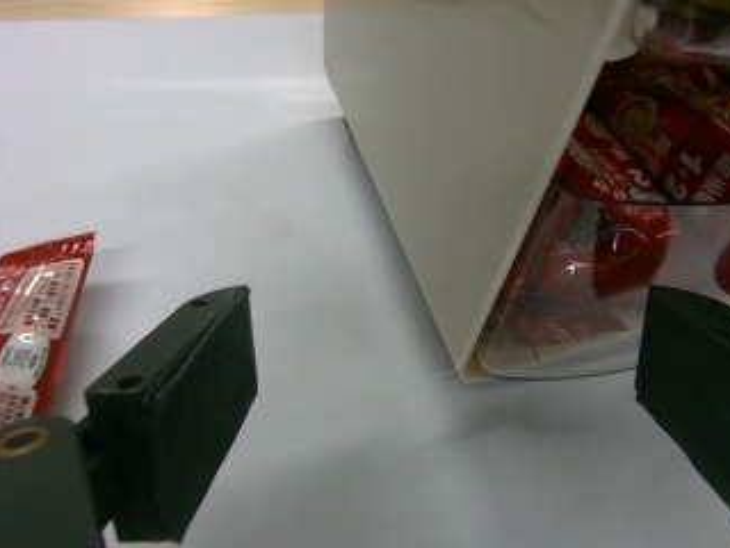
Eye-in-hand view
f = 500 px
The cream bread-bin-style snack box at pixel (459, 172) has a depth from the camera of eleven centimetres.
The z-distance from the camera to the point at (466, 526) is twelve centimetres.
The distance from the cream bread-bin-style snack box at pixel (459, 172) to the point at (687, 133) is seven centimetres.
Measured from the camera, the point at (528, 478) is thirteen centimetres away.
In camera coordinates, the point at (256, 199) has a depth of nineteen centimetres.
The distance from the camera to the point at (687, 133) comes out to twelve centimetres.
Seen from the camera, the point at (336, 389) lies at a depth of fourteen centimetres.
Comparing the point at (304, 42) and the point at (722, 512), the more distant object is the point at (304, 42).
